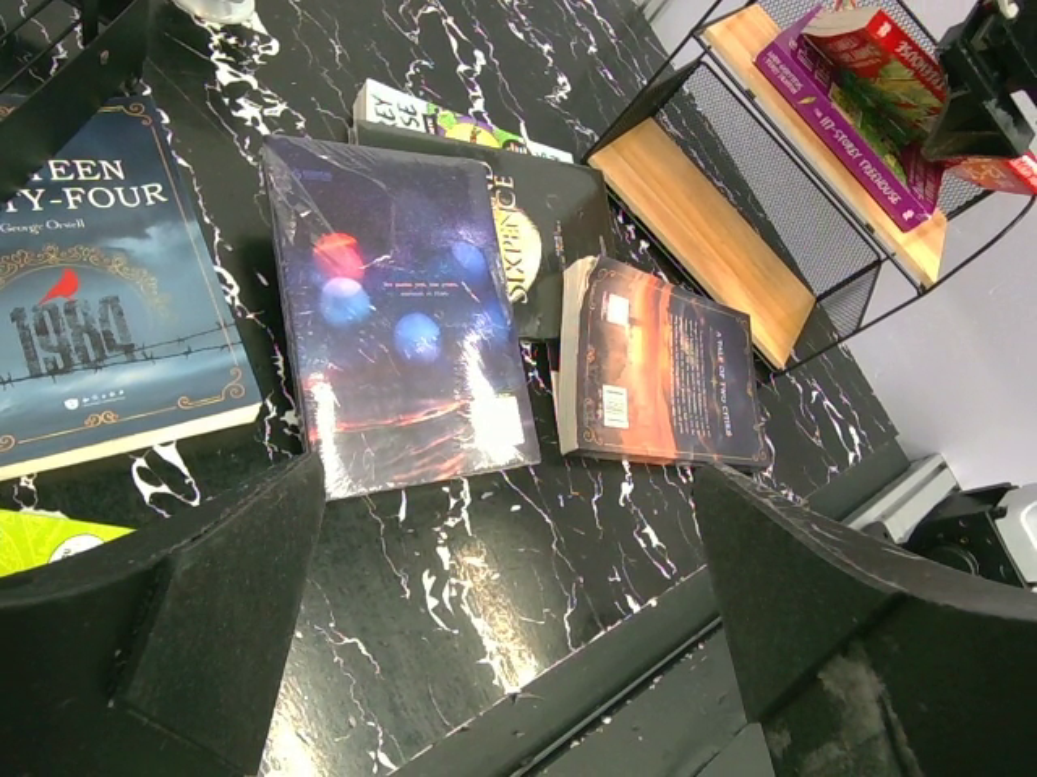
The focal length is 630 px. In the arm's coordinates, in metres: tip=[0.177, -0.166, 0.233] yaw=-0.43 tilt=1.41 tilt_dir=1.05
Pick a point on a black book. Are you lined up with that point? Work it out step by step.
Black book: pixel (657, 379)
Spot straight below the gripper: (292, 624)
Offset right in the picture ≈ 0.239 m
Offset up in the picture ≈ 0.203 m
Picture right, in the arm's axes = (cos(yaw), sin(yaw)) = (cos(-0.43), sin(-0.43)) = (0.909, -0.417)
Picture up, in the arm's axes = (-sin(yaw), cos(yaw)) = (0.417, 0.909)
Move = offset right × picture right + offset up × picture up = 0.239 × (0.909, -0.417) + 0.203 × (0.417, 0.909) = (0.302, 0.085) m
Target = tip + move = (0.177, -0.166) + (0.302, 0.085) = (0.479, -0.081) m
Length of the move = √(0.302² + 0.085²) = 0.314 m
Lined up (within 0.02 m)? 0.314 ≥ 0.02, so no
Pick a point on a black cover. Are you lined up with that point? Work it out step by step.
Black cover: pixel (405, 347)
Spot straight below the gripper: (292, 624)
Offset right in the picture ≈ 0.030 m
Offset up in the picture ≈ 0.158 m
Picture right, in the arm's axes = (cos(yaw), sin(yaw)) = (cos(-0.43), sin(-0.43)) = (0.909, -0.417)
Picture up, in the arm's axes = (-sin(yaw), cos(yaw)) = (0.417, 0.909)
Move = offset right × picture right + offset up × picture up = 0.030 × (0.909, -0.417) + 0.158 × (0.417, 0.909) = (0.093, 0.131) m
Target = tip + move = (0.177, -0.166) + (0.093, 0.131) = (0.270, -0.035) m
Length of the move = √(0.093² + 0.131²) = 0.161 m
Lined up (within 0.02 m)? 0.161 ≥ 0.02, so no
